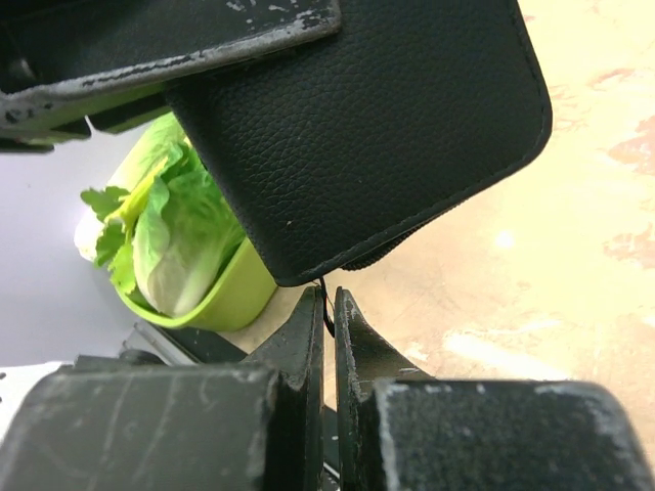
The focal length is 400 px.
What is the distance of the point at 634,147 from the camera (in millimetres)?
275

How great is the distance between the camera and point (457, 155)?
0.102 metres

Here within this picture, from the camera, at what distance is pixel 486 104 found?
0.330 ft

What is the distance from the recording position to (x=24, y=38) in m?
0.078

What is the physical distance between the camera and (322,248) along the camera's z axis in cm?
10.6

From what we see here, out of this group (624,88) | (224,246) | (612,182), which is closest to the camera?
(612,182)

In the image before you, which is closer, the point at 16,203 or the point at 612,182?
the point at 612,182

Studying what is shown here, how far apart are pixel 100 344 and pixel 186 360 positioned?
217 mm

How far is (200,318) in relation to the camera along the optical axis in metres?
0.392

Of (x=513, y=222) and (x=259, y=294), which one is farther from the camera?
(x=259, y=294)

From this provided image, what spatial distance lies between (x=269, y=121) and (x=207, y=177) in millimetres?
277

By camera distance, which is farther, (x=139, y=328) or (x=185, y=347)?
(x=139, y=328)

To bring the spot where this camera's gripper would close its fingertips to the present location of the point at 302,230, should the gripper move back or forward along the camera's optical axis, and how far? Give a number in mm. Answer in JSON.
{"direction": "back", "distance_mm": 45}

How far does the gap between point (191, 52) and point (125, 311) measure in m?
0.592

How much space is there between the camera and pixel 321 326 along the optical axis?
109 millimetres

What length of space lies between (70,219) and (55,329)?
5.97 inches

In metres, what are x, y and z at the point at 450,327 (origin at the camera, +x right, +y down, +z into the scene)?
(0.083, 0.055, 0.290)

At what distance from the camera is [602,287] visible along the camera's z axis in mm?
245

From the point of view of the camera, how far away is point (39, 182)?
1.619ft

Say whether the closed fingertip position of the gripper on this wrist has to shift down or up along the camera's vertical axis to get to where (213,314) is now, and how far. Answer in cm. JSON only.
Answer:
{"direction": "down", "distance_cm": 4.5}

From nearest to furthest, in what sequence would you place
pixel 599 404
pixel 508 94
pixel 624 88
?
1. pixel 599 404
2. pixel 508 94
3. pixel 624 88

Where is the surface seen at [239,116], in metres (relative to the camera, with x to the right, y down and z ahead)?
(-0.023, -0.032, 0.095)

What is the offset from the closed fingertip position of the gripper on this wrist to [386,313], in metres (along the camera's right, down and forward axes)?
(0.043, 0.032, 0.179)

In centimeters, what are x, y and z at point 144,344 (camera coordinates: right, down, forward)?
(-24.9, 12.1, 52.3)

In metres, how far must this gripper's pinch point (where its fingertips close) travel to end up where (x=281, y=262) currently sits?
0.048

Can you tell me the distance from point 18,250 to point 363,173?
1.833 ft

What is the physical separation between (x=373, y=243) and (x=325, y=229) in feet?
0.043
